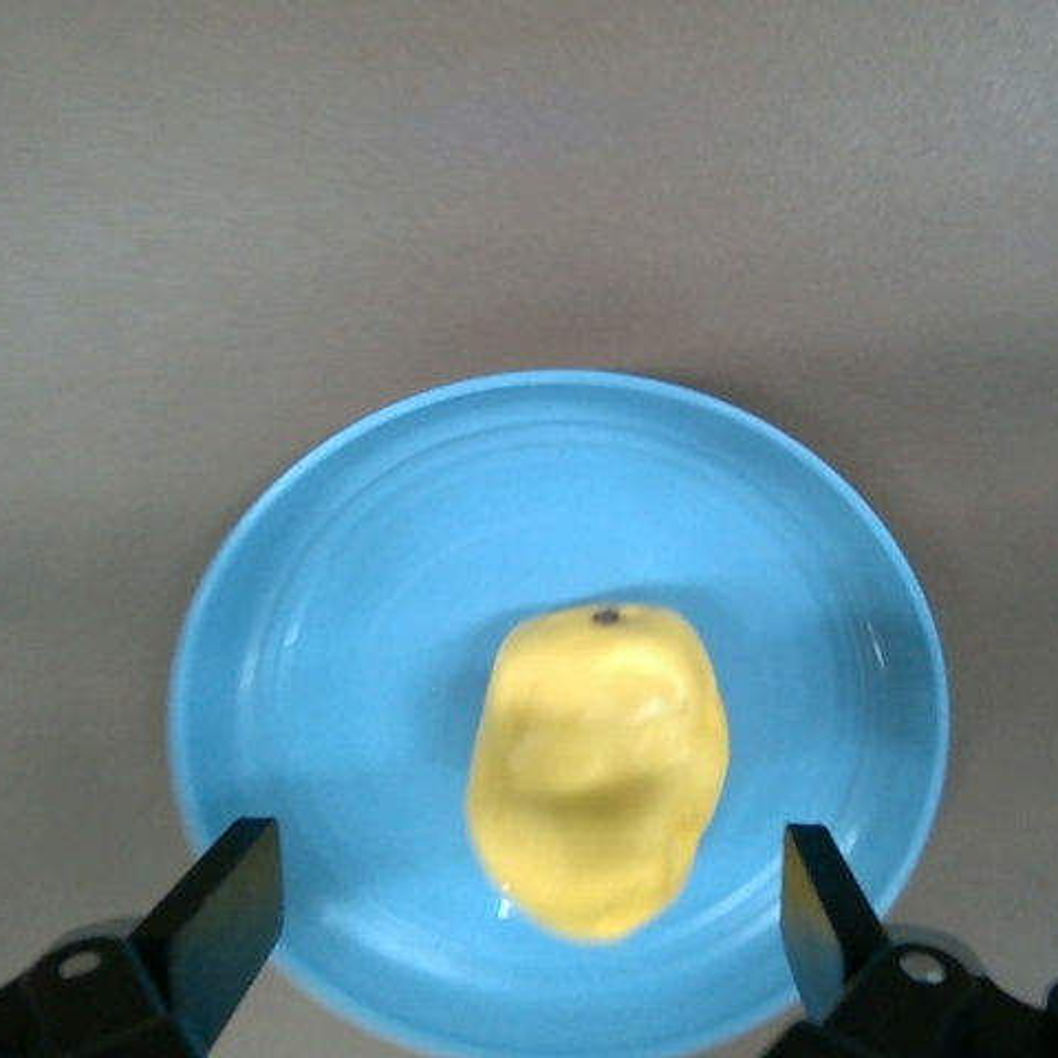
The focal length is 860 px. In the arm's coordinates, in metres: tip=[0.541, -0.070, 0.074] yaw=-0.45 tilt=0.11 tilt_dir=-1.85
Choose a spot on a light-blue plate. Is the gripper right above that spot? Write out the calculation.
Light-blue plate: at (494, 501)
Where the gripper would land: (544, 769)
Gap right in the picture ~ -0.013 m
Gap up in the picture ~ 0.054 m
Picture right, in the arm's axes = (cos(yaw), sin(yaw)) = (cos(-0.45), sin(-0.45)) = (0.900, -0.435)
Picture up, in the arm's axes = (-sin(yaw), cos(yaw)) = (0.435, 0.900)
Move = gap right * picture right + gap up * picture up = -0.013 * (0.900, -0.435) + 0.054 * (0.435, 0.900) = (0.012, 0.054) m
Goal = tip + move = (0.541, -0.070) + (0.012, 0.054) = (0.553, -0.016) m
Distance to move = sqrt(0.012**2 + 0.054**2) = 0.055 m
Lined up (within 0.02 m)? 0.055 >= 0.02, so no
